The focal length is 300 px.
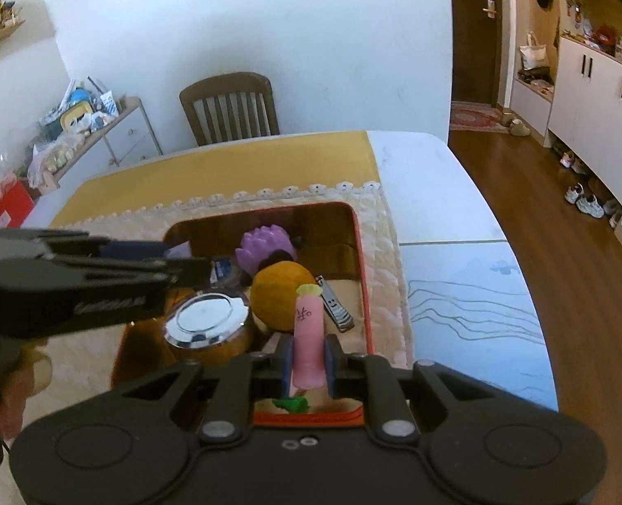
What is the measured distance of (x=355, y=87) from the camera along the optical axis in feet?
3.387

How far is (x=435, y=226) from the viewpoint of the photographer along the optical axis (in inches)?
12.48

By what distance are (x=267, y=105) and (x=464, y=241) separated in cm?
84.5

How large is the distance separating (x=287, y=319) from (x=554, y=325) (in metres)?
1.194

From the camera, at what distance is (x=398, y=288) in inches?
10.39

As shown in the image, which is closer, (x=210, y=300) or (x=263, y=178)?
(x=210, y=300)

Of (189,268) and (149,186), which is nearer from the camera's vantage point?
(189,268)

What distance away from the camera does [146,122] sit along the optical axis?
109.5 cm

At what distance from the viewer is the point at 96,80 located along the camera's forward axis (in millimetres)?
936

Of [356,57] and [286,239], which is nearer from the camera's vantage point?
[286,239]

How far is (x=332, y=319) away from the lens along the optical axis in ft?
0.802

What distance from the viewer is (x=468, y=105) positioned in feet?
7.534

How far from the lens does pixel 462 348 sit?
0.218 m

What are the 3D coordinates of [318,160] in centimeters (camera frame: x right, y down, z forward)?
(1.2, -13.6, 43.5)

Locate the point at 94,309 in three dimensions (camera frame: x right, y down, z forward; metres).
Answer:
(-0.082, 0.020, 0.093)

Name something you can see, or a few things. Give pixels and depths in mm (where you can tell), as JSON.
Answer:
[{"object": "pink cylindrical tube", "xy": [308, 338], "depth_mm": 136}, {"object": "red metal tin", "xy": [366, 293]}]

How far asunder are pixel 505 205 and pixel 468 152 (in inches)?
22.84

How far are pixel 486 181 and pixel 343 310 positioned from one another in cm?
170.1
